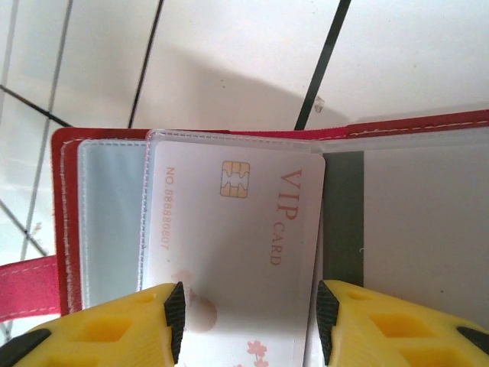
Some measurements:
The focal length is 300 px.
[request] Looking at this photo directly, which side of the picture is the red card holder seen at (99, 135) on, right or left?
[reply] left
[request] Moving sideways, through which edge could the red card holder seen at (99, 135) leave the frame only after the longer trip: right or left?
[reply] right
